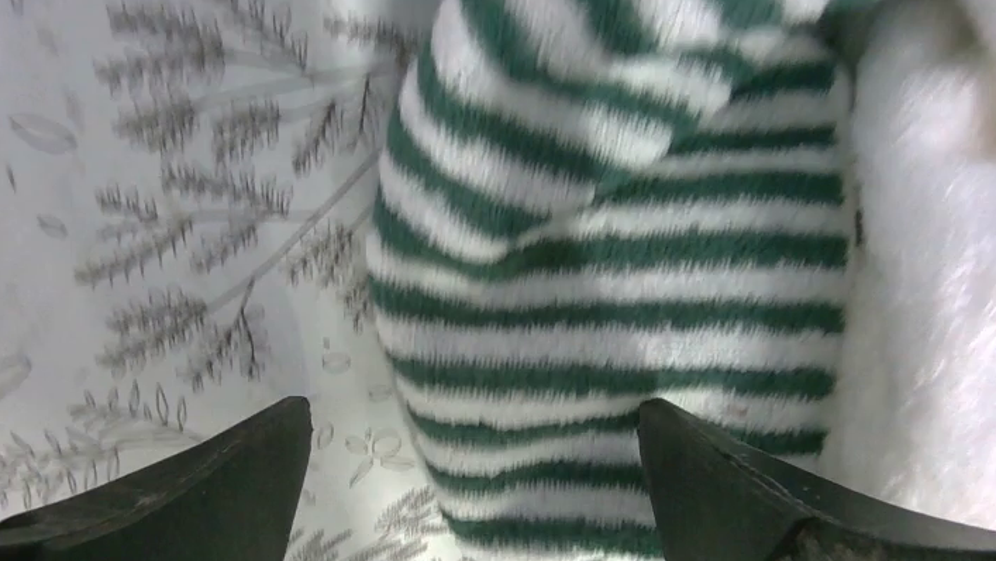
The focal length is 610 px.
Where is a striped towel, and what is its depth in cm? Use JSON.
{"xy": [609, 240], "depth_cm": 14.6}
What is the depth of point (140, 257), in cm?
12.9
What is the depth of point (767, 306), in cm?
14.4
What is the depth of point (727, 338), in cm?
14.4
